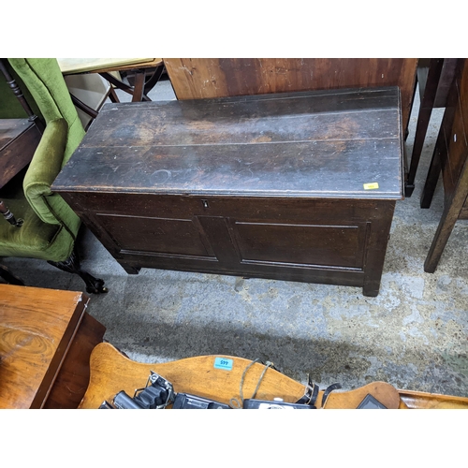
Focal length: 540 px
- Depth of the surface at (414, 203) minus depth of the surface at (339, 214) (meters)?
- 0.68 m
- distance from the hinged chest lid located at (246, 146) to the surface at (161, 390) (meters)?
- 0.86 m
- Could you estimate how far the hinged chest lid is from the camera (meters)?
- 1.89 m
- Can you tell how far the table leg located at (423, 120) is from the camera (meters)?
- 2.15 m
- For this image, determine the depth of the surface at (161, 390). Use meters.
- 1.66 m
